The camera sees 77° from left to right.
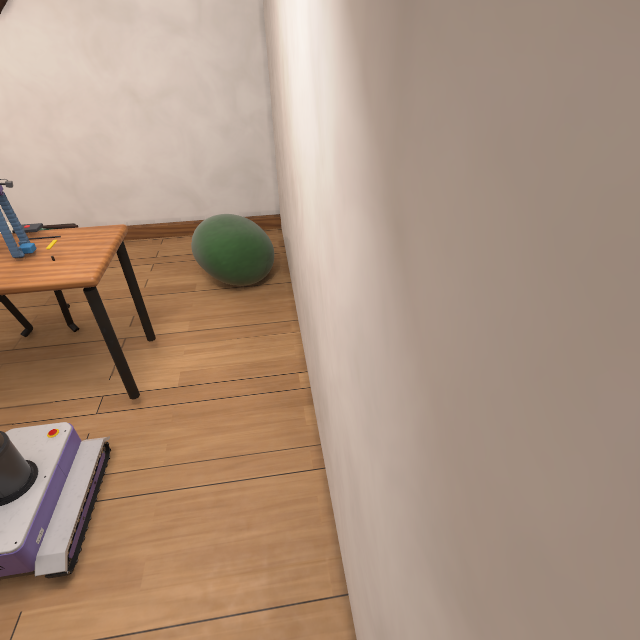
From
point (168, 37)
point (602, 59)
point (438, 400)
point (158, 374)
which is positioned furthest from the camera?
point (168, 37)

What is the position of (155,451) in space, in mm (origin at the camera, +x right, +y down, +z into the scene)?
(-799, 639, 1960)

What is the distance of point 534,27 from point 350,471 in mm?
1035

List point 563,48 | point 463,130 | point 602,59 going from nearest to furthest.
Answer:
point 602,59, point 563,48, point 463,130

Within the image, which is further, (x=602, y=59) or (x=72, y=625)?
(x=72, y=625)

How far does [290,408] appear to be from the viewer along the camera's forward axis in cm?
216.2

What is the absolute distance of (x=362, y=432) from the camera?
0.853 metres

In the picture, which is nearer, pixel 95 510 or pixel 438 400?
pixel 438 400

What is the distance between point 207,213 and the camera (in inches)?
155.20

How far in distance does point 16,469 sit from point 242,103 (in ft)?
10.225

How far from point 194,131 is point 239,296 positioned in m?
1.599

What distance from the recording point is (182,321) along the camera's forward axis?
2.817 metres

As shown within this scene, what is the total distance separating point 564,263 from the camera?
218mm

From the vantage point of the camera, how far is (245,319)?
2.822m

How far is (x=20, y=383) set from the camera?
2.354 m

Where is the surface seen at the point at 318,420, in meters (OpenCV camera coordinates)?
(-0.007, 0.493, 1.978)

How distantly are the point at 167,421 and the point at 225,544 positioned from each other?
2.461 ft

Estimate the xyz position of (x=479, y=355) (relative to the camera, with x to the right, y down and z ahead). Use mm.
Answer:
(127, 28, 320)

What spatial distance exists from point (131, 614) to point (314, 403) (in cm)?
111.9

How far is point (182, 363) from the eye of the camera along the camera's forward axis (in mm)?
2467

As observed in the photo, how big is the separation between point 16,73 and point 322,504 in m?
3.806

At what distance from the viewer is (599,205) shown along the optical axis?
19.1 centimetres

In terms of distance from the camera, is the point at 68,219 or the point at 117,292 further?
the point at 68,219
